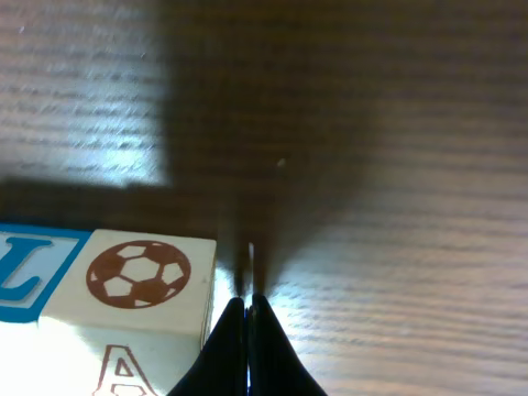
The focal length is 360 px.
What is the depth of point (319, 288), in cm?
9.6
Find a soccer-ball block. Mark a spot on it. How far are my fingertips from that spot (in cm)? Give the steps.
Where the fingertips would meet: at (240, 327), depth ≈ 9.5 cm
Soccer-ball block: at (138, 275), depth ≈ 7.9 cm
Ahead = object depth - fingertip depth = 7.9 - 9.5 = -1.6 cm
Right of the fingertips ≈ -2.2 cm
Down from the fingertips ≈ -1.7 cm
Distance = √(ahead² + right² + down²) = √((-1.6)² + (-2.2)² + (-1.7)²) = 3.2 cm
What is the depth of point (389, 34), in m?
0.066
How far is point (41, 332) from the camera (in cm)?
6.9
